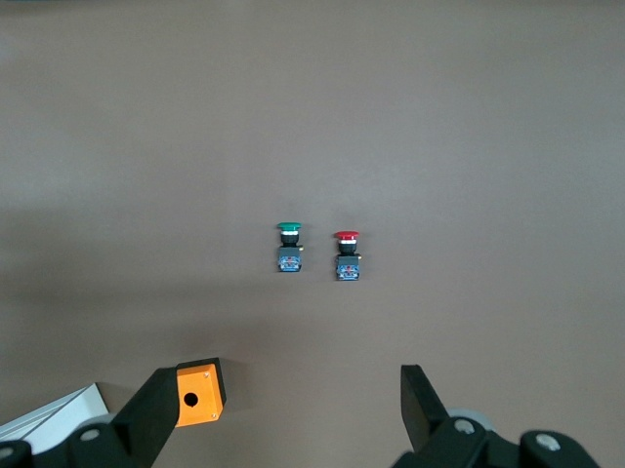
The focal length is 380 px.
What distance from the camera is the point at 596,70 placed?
0.62 metres

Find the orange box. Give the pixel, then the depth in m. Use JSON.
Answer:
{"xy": [197, 393], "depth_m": 0.573}

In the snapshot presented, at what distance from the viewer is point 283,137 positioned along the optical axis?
62.1cm

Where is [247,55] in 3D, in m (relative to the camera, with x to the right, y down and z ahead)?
(-0.110, -0.296, 0.614)

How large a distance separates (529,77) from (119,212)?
71.7cm

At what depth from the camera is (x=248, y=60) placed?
0.61 metres

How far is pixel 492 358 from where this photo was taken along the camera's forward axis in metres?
0.64

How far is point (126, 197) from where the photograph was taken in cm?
62.2

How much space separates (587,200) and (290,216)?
0.50 metres

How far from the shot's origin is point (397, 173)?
0.63 m

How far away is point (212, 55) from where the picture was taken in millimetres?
614

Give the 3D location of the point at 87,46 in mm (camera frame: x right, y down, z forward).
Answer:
(-371, -310, 611)

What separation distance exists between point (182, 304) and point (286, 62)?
1.431ft

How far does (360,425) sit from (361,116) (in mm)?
523

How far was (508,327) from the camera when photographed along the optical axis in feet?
2.10
